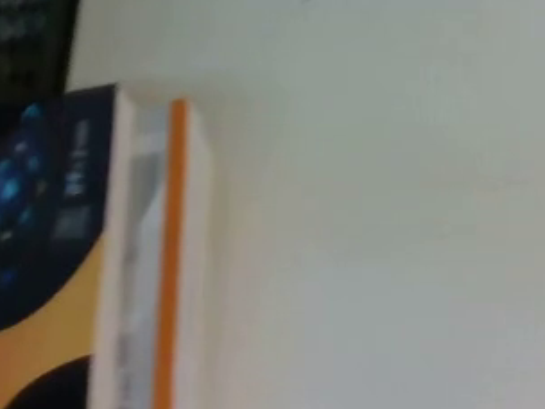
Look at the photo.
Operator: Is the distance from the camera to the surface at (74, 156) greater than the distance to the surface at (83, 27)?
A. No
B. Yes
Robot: A
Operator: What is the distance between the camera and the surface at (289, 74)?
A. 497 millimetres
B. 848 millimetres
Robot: A
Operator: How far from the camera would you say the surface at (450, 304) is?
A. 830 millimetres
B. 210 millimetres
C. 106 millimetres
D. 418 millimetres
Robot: D
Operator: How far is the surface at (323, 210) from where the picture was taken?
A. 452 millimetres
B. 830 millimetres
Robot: A
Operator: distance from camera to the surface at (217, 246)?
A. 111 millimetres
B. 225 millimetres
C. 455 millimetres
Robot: C
